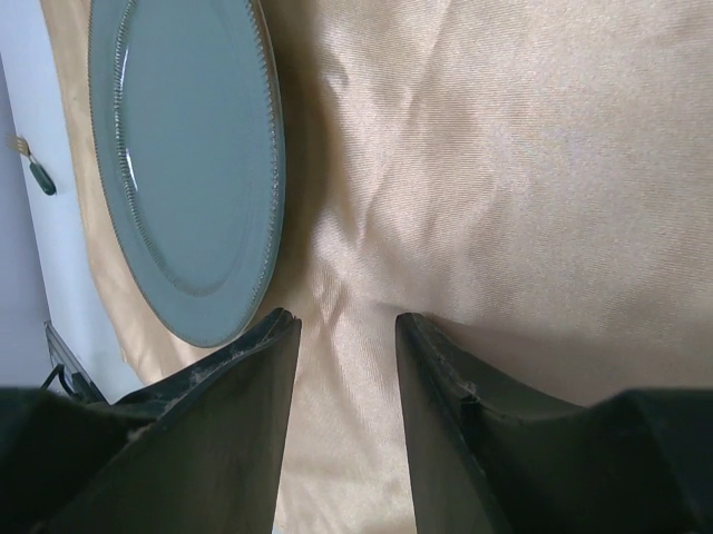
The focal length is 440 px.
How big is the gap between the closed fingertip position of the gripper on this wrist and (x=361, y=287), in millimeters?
16

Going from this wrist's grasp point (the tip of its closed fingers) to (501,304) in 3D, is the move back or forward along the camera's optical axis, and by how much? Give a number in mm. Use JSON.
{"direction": "back", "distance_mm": 28}

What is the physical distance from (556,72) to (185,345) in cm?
27.5

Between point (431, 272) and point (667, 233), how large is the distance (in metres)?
0.063

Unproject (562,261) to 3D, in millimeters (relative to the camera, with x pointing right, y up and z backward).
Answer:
(52, 0, -108)

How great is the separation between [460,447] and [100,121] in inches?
12.50

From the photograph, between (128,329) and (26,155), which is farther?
(26,155)

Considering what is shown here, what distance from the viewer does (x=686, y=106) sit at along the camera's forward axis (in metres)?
0.086

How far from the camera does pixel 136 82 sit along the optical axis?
25.7cm

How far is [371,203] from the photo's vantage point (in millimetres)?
150

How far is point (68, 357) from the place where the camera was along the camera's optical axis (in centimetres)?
64.5

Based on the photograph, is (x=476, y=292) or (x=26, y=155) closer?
(x=476, y=292)

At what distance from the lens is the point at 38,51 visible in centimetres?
44.4

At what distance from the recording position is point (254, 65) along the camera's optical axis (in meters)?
0.157

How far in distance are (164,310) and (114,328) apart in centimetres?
19.7

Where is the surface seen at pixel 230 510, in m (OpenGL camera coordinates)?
(-0.022, -0.043, -0.076)

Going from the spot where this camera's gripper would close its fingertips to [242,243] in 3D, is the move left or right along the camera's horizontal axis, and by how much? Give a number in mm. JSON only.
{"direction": "left", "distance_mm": 49}

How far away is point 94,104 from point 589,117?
308 millimetres

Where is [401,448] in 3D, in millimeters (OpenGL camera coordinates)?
(18, -69, -161)

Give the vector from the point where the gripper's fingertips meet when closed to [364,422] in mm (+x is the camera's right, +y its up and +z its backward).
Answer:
(7, -45, -25)

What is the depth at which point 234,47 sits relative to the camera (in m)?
0.173

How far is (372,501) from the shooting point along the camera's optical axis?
0.181m

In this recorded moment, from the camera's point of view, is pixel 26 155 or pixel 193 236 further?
pixel 26 155

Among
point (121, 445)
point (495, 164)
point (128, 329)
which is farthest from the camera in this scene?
point (128, 329)

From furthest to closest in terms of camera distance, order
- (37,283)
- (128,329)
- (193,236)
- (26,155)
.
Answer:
(37,283), (26,155), (128,329), (193,236)

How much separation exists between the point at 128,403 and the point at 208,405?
16 mm

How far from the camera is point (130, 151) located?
0.935 ft
